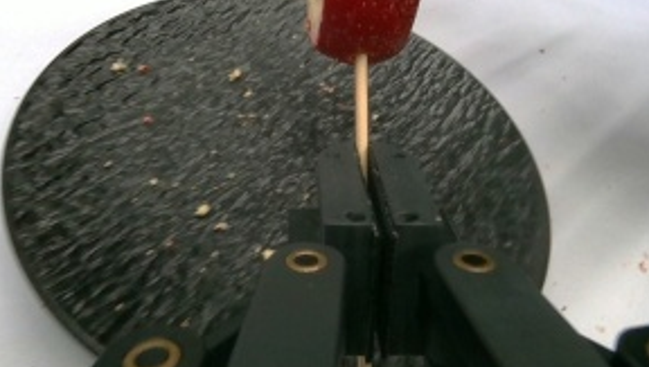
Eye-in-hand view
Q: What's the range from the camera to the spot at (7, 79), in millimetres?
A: approximately 209 millimetres
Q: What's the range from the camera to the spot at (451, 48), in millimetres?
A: approximately 299 millimetres
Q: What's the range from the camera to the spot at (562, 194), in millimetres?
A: approximately 241 millimetres
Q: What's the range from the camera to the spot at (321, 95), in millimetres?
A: approximately 232 millimetres
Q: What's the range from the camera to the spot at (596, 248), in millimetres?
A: approximately 223 millimetres
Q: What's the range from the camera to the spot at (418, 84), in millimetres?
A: approximately 243 millimetres
